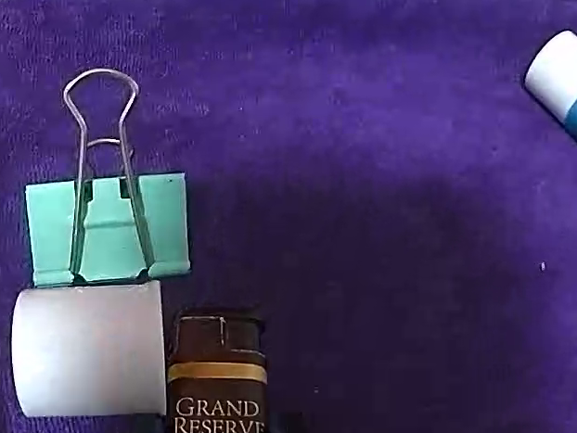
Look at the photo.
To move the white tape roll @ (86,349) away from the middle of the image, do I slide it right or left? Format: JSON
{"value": "left"}
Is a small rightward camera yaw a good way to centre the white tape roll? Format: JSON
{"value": "no"}
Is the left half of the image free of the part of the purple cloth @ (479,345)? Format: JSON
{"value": "yes"}
